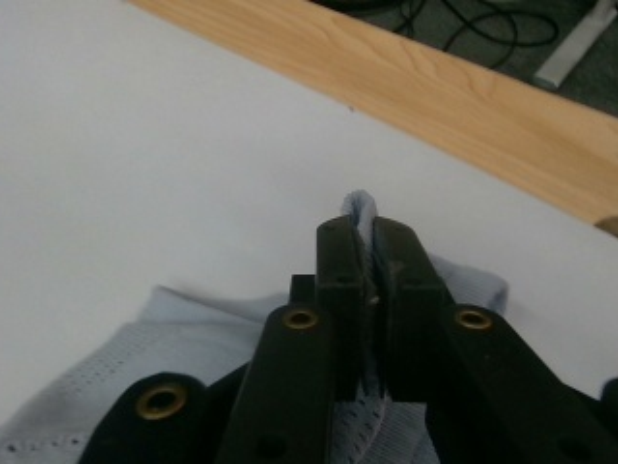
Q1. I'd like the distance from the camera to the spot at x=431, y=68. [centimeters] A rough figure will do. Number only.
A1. 27

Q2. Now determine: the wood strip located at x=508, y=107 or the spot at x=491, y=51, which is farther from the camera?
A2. spot at x=491, y=51

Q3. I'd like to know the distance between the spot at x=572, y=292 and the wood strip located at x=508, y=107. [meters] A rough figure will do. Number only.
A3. 0.13

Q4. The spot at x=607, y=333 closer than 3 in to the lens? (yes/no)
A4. no

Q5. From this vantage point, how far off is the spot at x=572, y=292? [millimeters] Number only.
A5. 160

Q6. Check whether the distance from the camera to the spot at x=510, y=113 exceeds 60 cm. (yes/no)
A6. no

